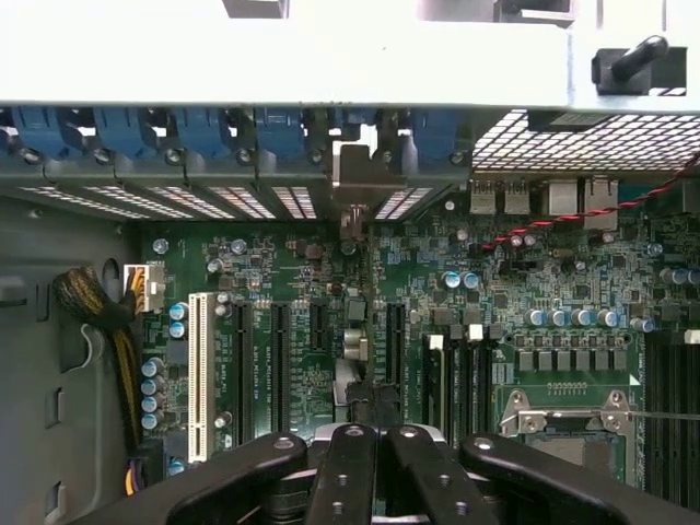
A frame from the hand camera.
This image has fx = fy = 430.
I'm wondering how far point 116,44 is from point 490,282. I need it in centimetres. A rough figure will do.
20
Is point 289,33 more remote from the camera than point 266,202? Answer yes or no.
no
Quick check: how far is point 418,128 from point 266,202, in centimetres? A rough figure will do.
8
